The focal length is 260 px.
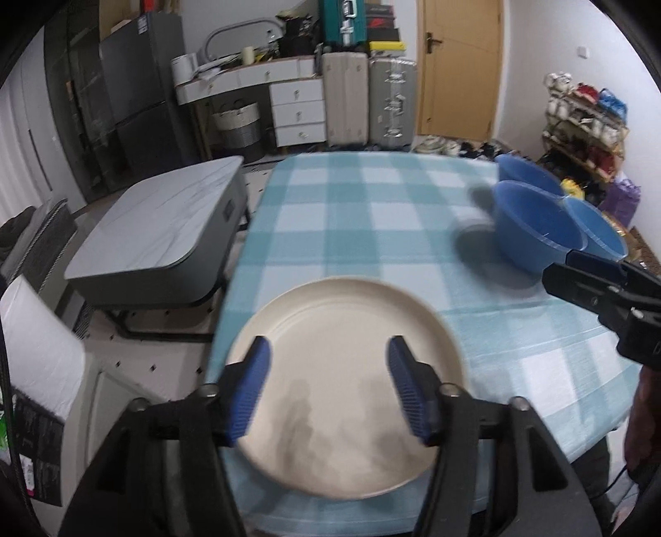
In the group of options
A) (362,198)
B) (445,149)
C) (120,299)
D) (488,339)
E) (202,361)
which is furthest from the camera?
(445,149)

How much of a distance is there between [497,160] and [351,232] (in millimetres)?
339

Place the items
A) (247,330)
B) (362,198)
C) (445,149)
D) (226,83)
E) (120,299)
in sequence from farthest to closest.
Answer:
(445,149) > (226,83) > (120,299) > (362,198) > (247,330)

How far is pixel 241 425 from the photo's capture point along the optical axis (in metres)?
0.07

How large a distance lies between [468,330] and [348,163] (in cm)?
44.1

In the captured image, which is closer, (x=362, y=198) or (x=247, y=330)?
(x=247, y=330)

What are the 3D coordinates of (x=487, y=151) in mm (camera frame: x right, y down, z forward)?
(1319, -991, 1674)

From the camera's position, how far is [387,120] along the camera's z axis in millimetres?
1534

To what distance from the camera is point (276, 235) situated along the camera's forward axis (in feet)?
1.21

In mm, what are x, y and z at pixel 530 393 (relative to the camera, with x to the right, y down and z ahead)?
(214, 131, 184)

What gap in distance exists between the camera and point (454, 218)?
0.39 metres

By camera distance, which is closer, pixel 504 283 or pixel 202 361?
pixel 504 283

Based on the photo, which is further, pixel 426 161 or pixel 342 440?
pixel 426 161

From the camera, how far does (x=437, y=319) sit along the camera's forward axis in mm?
225

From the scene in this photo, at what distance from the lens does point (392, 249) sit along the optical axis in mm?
341

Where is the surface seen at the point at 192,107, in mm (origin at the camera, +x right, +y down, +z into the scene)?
(-1019, -1212, 1412)

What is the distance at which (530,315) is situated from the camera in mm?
250

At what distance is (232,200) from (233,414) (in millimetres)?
794

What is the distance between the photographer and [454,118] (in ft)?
6.39

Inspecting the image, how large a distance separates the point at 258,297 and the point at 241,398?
225 millimetres

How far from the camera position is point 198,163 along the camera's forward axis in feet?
5.72

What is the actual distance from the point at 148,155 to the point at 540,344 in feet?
7.40

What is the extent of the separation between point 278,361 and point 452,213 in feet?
1.20
